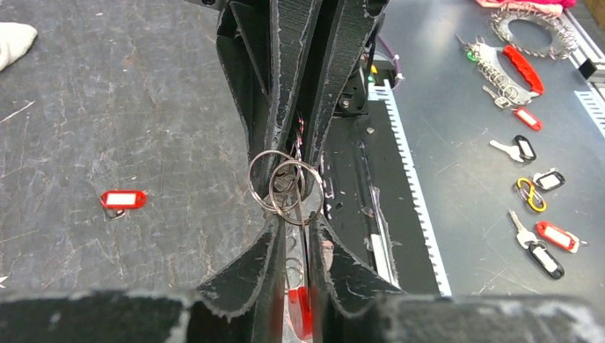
how far away is the red-headed key at [123, 199] from the camera in this shot 42.8 cm.
how far away is the surface at [601, 23] from the camera in this shot 236.0 cm.
how far away is the surface at [392, 206] from the camera in this shot 47.2 cm.
how far away is the surface at [244, 216] from the camera in this shot 44.0 cm.
